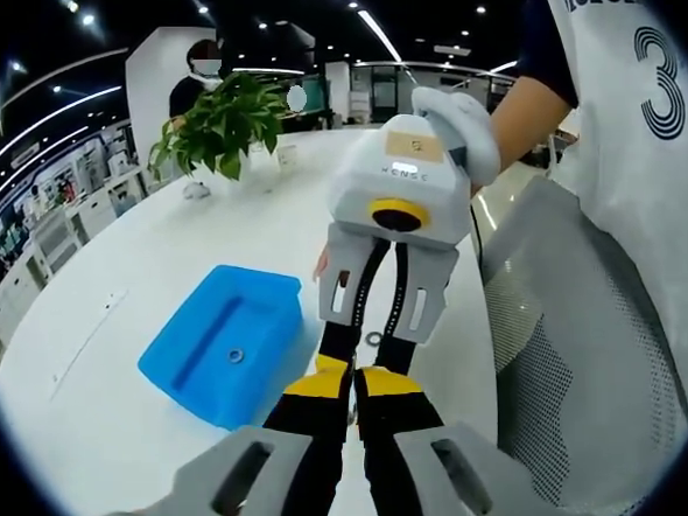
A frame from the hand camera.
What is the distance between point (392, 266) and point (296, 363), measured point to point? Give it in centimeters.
approx 19.0 centimeters
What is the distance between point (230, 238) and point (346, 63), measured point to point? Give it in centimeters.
approx 670.3 centimeters
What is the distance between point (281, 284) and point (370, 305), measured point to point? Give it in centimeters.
approx 10.7 centimeters
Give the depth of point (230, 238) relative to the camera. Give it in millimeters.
It's about 444 millimeters away.
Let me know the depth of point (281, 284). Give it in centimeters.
I'd say 26.2 centimeters.
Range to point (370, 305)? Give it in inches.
About 11.4 inches.
